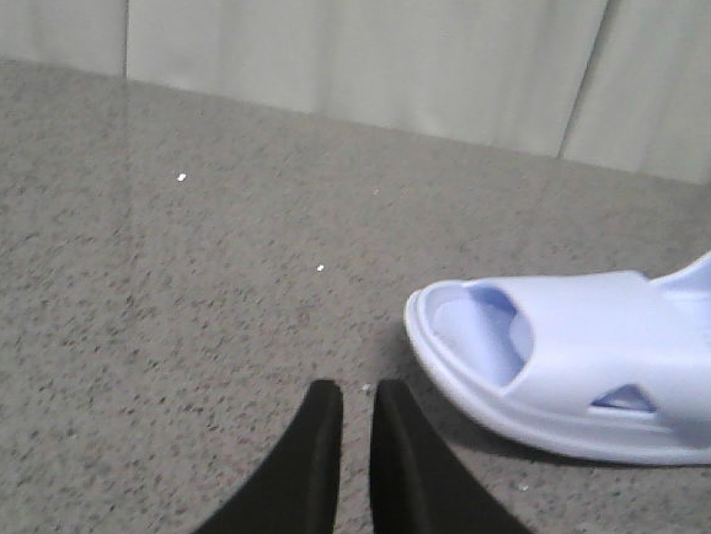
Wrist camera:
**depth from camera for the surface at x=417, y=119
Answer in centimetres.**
The depth is 59.9 centimetres.

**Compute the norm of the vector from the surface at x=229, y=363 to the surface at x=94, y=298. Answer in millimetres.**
Approximately 77 millimetres.

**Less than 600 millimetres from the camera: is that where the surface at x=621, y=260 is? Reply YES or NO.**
YES

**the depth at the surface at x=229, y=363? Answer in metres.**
Looks like 0.275 metres.

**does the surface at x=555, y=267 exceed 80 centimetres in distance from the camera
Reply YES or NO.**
NO

